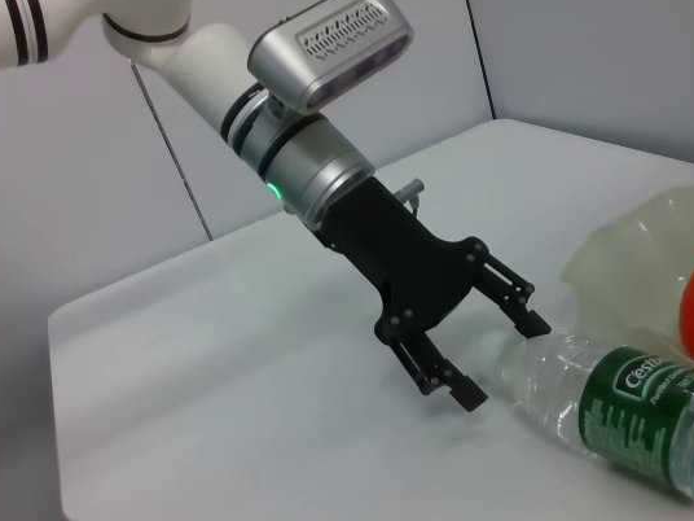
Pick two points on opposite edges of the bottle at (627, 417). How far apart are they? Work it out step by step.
True span ~ 5.6 cm
Edge pixels: (613, 460), (648, 354)
Apparent span = sqrt((648 - 613)**2 + (460 - 354)**2) = 112 px
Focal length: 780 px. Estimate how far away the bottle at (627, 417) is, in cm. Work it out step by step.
Depth = focal length * true span / apparent span = 780 * 5.6 / 112 = 39.0 cm
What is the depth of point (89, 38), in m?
0.802
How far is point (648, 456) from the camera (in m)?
0.375
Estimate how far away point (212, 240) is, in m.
0.927
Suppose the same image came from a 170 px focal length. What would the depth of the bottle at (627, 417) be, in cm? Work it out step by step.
Depth = focal length * true span / apparent span = 170 * 5.6 / 112 = 8.5 cm
